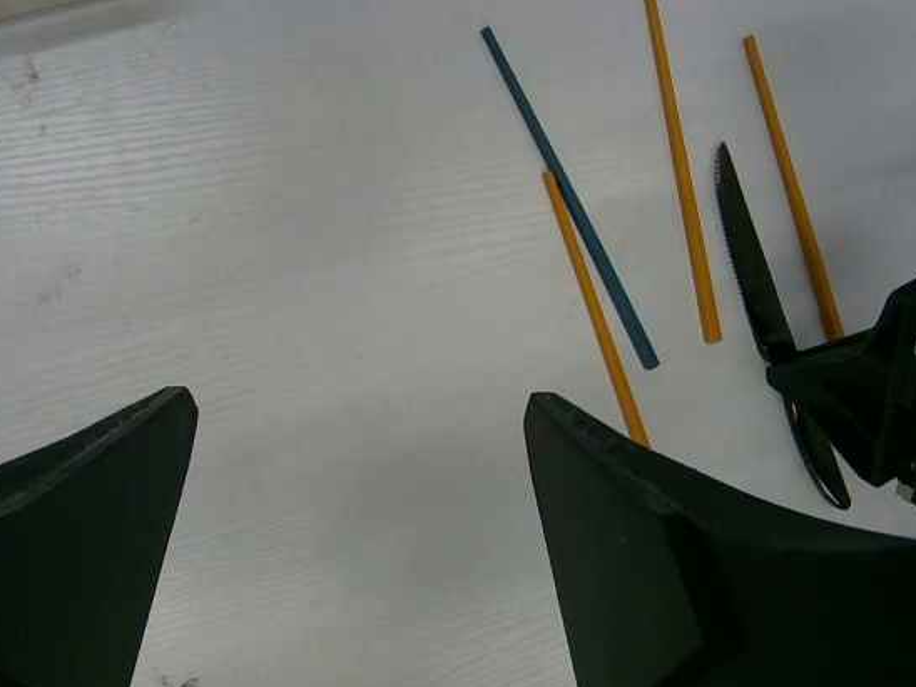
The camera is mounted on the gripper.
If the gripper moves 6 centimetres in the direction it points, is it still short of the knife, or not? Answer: Yes.
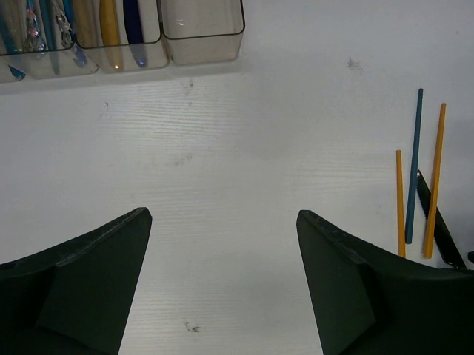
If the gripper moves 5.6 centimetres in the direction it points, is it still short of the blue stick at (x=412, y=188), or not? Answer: Yes.
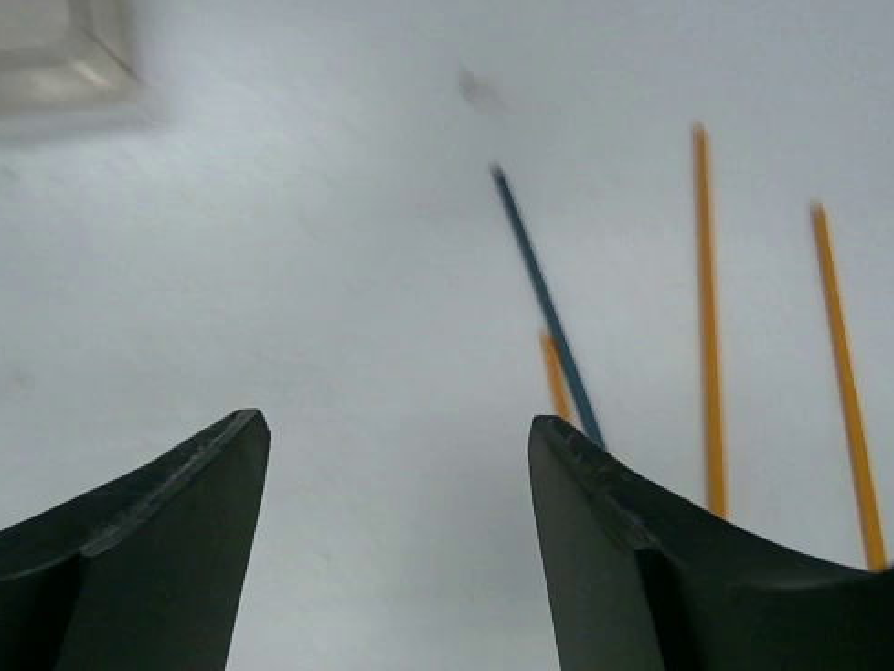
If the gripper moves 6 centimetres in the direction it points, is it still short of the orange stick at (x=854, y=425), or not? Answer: Yes.
